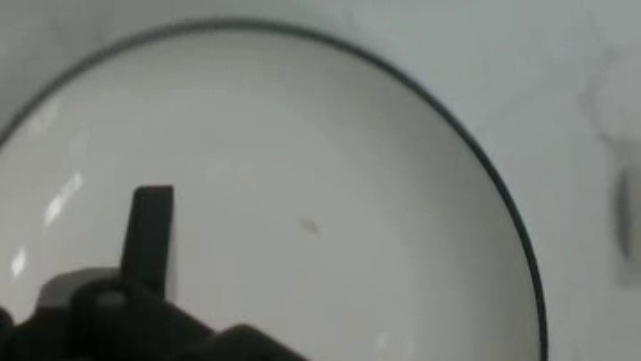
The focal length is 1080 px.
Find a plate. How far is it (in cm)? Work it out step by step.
Position in the image: (345, 222)
Edges: (1, 140), (530, 251)
Size in pixels = sqrt((530 - 1)**2 + (251 - 140)**2) = 541 px
Physical size ~ 16.8 cm
Distance from the camera = focal length * physical size / size in pixels = 1080 * 16.8 / 541 = 33.5 cm
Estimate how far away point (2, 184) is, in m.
0.35
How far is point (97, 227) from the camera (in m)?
0.35
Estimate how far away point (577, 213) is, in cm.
34.7
